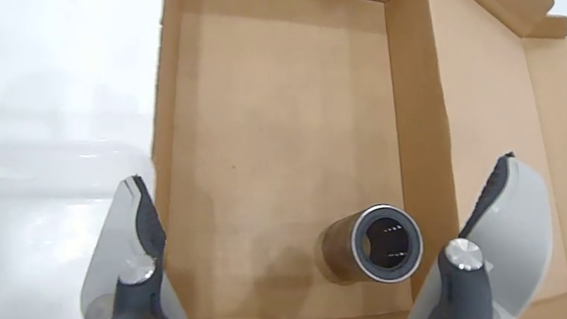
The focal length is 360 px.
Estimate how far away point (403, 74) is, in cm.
33.7
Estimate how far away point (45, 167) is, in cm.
26.2
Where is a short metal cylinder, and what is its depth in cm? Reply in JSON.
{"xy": [379, 245], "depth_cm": 26.7}
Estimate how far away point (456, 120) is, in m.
0.284
